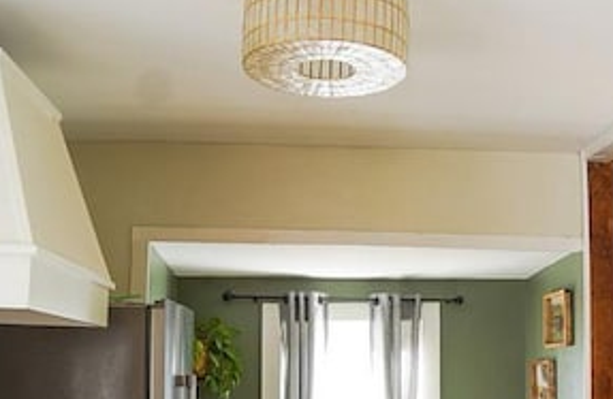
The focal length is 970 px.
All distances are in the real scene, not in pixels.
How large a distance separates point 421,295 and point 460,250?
1826 mm

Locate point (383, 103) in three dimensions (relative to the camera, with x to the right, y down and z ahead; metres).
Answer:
(0.32, -0.39, 3.98)

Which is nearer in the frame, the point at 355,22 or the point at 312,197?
the point at 355,22

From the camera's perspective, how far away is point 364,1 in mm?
2688

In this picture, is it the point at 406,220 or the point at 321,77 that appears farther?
the point at 406,220

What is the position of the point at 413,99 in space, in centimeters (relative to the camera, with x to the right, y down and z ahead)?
(43, -40, 392)

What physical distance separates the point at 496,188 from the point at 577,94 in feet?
3.25

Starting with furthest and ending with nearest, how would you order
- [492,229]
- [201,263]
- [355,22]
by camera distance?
[201,263] > [492,229] > [355,22]

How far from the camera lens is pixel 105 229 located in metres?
4.67

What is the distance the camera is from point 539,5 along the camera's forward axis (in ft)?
9.58

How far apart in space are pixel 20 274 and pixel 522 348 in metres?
4.37

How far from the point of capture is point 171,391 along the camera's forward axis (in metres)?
4.01

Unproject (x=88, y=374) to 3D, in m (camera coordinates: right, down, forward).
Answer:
(-0.85, 0.69, 3.94)

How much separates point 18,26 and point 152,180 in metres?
1.48

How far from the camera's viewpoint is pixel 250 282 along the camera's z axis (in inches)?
256

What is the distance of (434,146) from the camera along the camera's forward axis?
4.66m

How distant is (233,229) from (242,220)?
2.2 inches

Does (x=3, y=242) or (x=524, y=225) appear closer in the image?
(x=3, y=242)

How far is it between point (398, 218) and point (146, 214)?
3.85 feet

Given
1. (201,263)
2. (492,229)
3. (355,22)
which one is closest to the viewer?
(355,22)

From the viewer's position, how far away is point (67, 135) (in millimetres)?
4680

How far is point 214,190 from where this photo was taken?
15.4 feet

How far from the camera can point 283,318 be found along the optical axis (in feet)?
21.2
